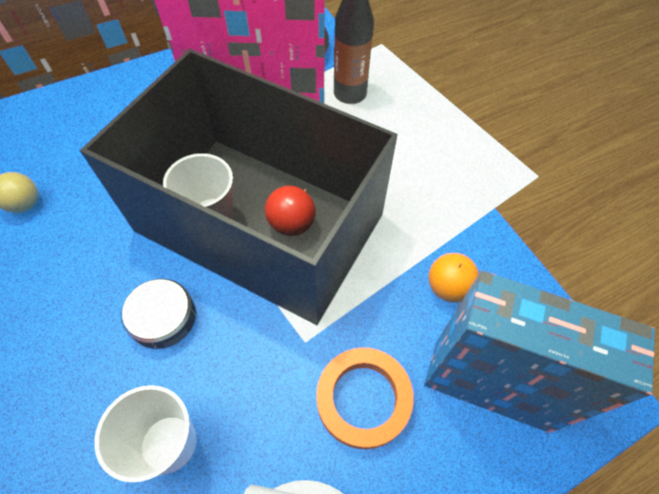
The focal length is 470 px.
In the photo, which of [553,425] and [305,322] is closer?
[553,425]

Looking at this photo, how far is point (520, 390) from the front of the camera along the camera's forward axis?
1.534 feet

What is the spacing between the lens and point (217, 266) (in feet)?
2.023

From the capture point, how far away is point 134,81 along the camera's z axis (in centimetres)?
83.4

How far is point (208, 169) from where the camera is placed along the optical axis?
2.156 ft

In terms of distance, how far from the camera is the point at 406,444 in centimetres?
53.9

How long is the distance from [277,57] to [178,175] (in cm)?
21.2

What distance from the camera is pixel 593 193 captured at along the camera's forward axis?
1801 mm

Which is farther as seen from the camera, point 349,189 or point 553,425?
point 349,189

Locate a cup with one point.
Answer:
(145, 435)

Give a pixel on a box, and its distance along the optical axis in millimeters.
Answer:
(540, 355), 387 millimeters

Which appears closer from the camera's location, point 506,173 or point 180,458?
point 180,458

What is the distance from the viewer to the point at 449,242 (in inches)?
26.63

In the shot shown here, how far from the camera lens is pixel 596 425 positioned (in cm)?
54.9

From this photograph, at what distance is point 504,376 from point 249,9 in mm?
524

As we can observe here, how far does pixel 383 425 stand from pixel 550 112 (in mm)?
1913

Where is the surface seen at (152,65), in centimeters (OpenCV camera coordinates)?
(-31.6, -32.5, 85.5)

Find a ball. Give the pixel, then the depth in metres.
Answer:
[13,192], 0.653 metres

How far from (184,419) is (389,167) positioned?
38.5cm

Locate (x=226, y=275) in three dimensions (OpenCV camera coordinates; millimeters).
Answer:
(-137, 38, 629)
